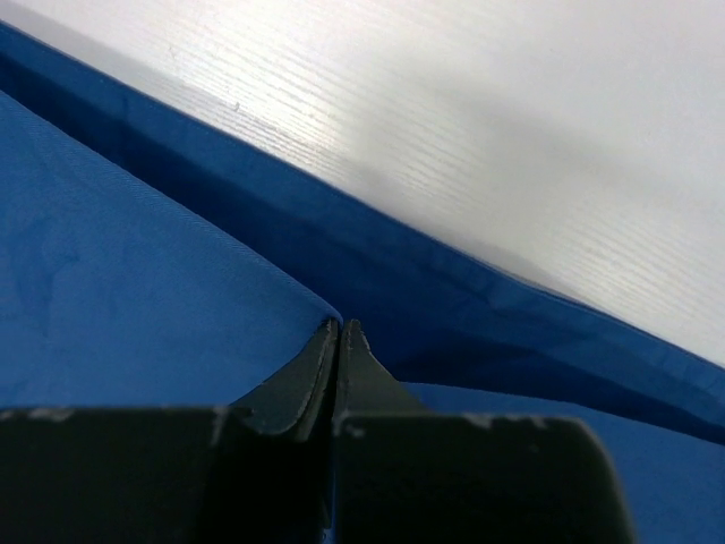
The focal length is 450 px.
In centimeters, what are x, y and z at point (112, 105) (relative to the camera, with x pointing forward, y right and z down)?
(20.4, -11.4, -7.9)

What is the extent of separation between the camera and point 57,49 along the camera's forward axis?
0.650ft

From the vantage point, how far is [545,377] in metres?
0.23

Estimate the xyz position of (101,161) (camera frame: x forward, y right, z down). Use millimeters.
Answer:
(199, -117, -52)

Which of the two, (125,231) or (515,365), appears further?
(515,365)

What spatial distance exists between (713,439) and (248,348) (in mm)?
251

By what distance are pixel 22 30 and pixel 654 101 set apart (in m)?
0.28

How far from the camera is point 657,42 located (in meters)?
0.19

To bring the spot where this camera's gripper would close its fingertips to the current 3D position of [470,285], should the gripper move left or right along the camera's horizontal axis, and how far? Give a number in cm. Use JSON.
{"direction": "right", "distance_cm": 5.9}

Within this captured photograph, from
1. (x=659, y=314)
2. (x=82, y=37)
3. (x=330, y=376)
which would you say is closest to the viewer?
(x=330, y=376)

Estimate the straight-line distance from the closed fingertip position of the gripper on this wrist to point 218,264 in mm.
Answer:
86

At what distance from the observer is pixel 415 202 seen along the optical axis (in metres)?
0.21

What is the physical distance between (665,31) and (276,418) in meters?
0.23

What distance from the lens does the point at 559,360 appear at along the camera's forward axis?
22.9cm

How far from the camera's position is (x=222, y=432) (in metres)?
0.04

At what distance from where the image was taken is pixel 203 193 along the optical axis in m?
0.21

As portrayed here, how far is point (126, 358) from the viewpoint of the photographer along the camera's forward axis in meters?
0.23

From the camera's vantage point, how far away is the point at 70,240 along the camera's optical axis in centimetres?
21.2

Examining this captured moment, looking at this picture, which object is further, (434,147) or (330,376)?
(434,147)

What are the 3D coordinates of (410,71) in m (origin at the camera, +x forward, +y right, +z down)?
(0.197, 0.022, -0.091)

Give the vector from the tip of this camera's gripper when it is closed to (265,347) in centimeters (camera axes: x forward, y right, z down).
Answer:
(6.5, -4.0, 1.7)

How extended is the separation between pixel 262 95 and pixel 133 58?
0.06 m

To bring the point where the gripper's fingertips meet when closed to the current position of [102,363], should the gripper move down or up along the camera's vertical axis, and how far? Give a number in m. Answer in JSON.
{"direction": "down", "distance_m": 0.028}

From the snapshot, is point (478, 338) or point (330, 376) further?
point (478, 338)

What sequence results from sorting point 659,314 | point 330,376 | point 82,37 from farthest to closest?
point 659,314 → point 82,37 → point 330,376

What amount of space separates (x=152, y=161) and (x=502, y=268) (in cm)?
17.6

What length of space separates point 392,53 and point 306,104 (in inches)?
1.74
